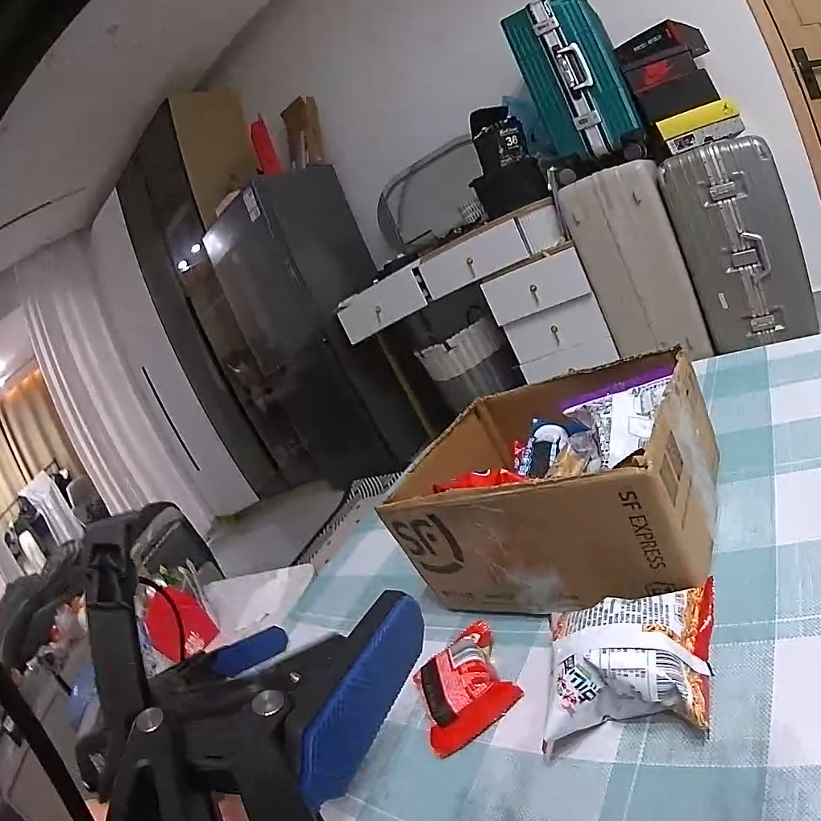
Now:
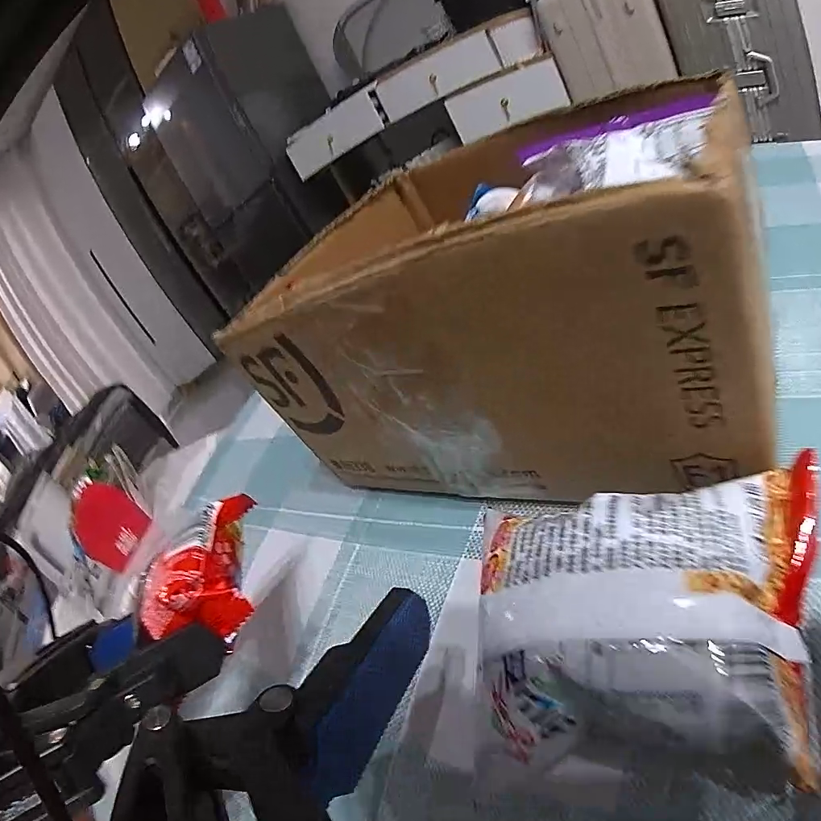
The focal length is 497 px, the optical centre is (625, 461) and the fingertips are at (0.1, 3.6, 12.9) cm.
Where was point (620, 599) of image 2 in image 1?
[614, 634]
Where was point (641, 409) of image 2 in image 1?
[627, 562]
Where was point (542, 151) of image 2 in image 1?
[575, 405]
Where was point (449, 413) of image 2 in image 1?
[534, 566]
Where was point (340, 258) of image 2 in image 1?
[448, 464]
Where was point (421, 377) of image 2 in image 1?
[520, 547]
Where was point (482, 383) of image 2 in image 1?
[552, 550]
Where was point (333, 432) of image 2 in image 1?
[452, 572]
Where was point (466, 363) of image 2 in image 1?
[544, 542]
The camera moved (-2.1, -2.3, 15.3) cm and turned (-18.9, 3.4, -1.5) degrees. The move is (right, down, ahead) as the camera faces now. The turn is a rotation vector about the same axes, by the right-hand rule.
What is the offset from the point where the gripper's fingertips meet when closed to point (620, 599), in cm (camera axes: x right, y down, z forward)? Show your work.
Match in image 1: (614, 634)
Lens distortion: too large to triangulate
Depth by eye ≈ 9.8 cm
Right of the camera = (x − centre x) × depth ÷ focal length = (620 − 625) × 9.8 ÷ 497 = -0.1 cm
Down from the camera = (y − centre y) × depth ÷ focal length = (599 − 461) × 9.8 ÷ 497 = 2.7 cm
Offset = (right, down, depth) − fingertips = (-0.1, 2.7, 9.8) − (0.1, 3.6, 12.9) = (-0.2, -0.9, -3.1) cm
Between the fingers? maybe
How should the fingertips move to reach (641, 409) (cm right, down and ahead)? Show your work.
Match in image 1: (627, 562)
Lens distortion: too large to triangulate
Depth by eye ≈ 13.5 cm
Right of the camera = (x − centre x) × depth ÷ focal length = (641 − 625) × 13.5 ÷ 497 = 0.4 cm
Down from the camera = (y − centre y) × depth ÷ focal length = (409 − 461) × 13.5 ÷ 497 = -1.4 cm
Offset = (right, down, depth) − fingertips = (0.4, -1.4, 13.5) − (0.1, 3.6, 12.9) = (0.3, -5.0, 0.6) cm
Between the fingers? no
